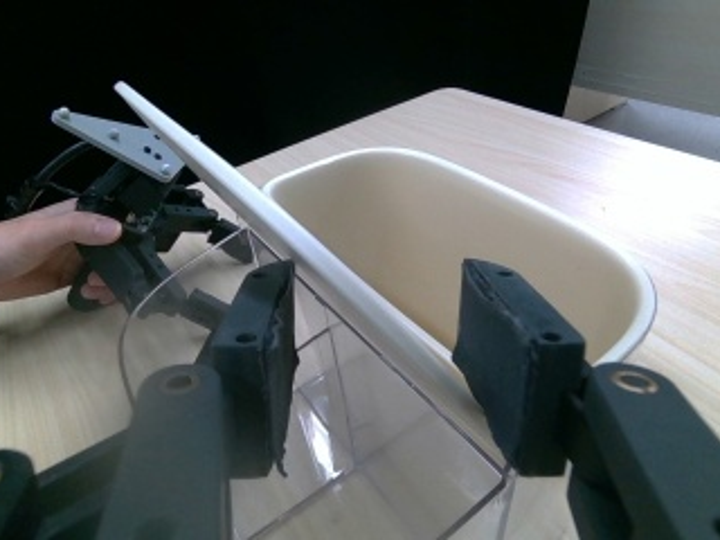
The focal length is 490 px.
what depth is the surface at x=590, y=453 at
2.8 in
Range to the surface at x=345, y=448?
10.5 in
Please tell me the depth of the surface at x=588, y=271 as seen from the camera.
6.7 in
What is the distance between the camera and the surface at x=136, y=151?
11.4 in
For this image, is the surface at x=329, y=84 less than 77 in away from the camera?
yep
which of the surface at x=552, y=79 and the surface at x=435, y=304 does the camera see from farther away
the surface at x=552, y=79
